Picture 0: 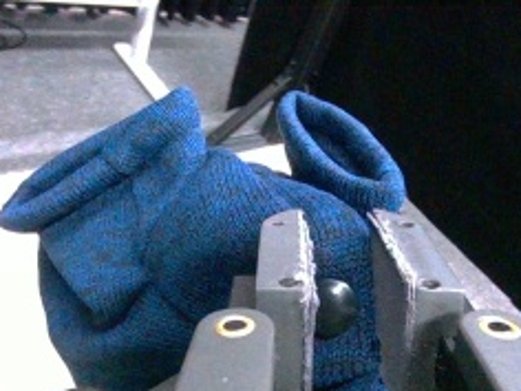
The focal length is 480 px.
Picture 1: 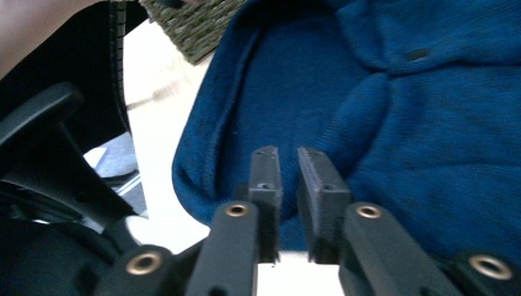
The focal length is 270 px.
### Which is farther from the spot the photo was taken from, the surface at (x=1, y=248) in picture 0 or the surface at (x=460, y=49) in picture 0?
Farther: the surface at (x=460, y=49) in picture 0

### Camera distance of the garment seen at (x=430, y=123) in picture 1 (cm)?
11.6 cm, roughly.

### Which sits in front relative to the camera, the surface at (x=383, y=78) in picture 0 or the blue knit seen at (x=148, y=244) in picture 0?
The blue knit seen at (x=148, y=244) in picture 0 is closest.

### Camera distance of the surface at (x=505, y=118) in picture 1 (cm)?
About 9.9 cm.

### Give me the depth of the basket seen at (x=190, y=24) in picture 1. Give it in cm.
Estimated at 25.9 cm.

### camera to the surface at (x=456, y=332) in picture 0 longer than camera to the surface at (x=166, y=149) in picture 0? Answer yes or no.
no

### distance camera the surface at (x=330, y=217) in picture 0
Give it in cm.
Roughly 12.9 cm from the viewpoint.

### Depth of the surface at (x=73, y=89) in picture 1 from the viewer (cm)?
34.8 cm from the camera.

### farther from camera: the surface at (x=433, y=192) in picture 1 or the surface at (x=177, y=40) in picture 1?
That would be the surface at (x=177, y=40) in picture 1.

